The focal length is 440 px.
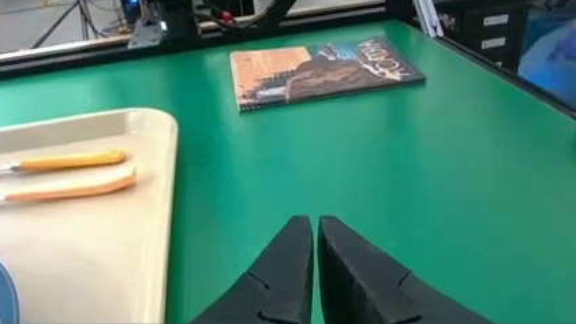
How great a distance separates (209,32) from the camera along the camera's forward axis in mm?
745

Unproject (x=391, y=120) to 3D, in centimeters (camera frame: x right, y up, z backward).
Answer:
(10.4, 4.2, -45.2)

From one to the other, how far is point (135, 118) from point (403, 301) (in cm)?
44.1

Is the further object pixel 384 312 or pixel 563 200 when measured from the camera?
pixel 563 200

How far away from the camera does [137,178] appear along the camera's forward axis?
0.392m

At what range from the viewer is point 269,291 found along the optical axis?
6.7 cm

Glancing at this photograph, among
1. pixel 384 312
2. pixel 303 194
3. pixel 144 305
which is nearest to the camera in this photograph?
pixel 384 312

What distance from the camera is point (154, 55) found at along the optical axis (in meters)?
0.714

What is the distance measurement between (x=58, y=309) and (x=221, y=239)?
0.372 ft

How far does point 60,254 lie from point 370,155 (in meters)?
0.265

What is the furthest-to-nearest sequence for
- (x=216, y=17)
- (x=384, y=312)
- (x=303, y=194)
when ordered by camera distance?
(x=216, y=17) > (x=303, y=194) > (x=384, y=312)

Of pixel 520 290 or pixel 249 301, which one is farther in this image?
pixel 520 290

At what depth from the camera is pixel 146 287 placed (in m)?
0.266

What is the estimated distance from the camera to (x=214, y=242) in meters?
0.318

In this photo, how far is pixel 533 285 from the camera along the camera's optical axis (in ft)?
0.864

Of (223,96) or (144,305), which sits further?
(223,96)

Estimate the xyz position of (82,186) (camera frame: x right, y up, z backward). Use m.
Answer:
(-0.177, -0.021, -0.374)

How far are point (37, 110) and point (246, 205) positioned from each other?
372 millimetres

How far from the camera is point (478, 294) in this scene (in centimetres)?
26.1

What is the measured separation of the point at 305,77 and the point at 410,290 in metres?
0.505

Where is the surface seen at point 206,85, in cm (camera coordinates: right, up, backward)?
(-10.7, 10.1, -57.8)

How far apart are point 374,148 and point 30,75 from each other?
0.575 metres

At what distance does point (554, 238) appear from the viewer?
29.5 cm
